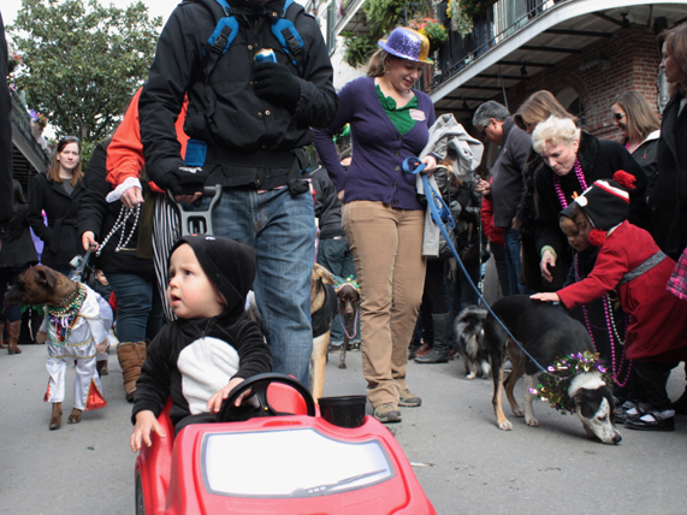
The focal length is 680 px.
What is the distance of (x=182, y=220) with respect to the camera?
2.86 meters

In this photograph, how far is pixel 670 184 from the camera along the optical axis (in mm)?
4394

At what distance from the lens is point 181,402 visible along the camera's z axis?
248 centimetres

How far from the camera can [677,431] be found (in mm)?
4067

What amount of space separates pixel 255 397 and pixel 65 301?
2.97 m

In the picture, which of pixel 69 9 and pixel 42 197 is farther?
pixel 69 9

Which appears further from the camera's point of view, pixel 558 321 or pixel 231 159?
pixel 558 321

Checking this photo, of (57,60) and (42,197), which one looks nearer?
(42,197)

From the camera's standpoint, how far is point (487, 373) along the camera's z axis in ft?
19.9

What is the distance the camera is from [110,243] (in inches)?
201

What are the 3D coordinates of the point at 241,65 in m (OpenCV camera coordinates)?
(-0.46, -0.85, 3.01)

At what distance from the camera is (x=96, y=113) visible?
3520 centimetres

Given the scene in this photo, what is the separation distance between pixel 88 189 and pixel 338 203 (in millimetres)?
3340

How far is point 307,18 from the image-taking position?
3319mm

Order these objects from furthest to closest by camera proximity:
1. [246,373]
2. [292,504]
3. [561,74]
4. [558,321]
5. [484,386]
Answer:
[561,74] → [484,386] → [558,321] → [246,373] → [292,504]

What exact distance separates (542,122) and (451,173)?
0.83 metres

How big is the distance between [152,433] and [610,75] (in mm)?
13262

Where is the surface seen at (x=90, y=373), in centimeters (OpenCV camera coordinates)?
(-173, 79, 461)

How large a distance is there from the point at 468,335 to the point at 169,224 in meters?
3.70

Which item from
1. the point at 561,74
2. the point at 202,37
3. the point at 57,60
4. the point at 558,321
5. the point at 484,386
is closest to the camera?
the point at 202,37

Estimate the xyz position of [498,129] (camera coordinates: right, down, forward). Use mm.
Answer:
(1524, -1261, 6733)

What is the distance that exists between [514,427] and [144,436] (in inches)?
107

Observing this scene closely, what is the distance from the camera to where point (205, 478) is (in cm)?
176
